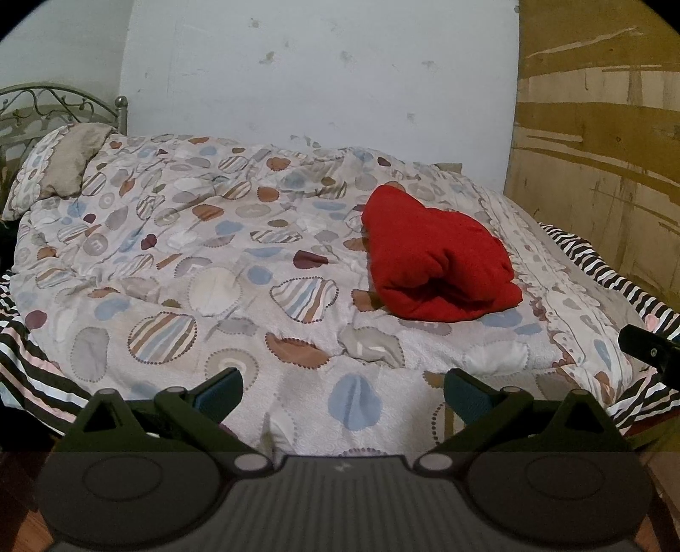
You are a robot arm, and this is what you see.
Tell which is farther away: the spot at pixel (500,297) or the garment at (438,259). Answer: the spot at pixel (500,297)
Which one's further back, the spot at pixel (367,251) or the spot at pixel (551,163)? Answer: the spot at pixel (551,163)
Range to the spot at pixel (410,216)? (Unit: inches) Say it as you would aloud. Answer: fourteen inches
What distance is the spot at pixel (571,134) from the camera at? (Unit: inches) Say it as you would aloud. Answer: thirty-seven inches
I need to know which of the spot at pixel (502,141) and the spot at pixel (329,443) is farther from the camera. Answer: the spot at pixel (502,141)
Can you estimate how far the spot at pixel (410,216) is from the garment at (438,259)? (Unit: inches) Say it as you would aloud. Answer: four inches
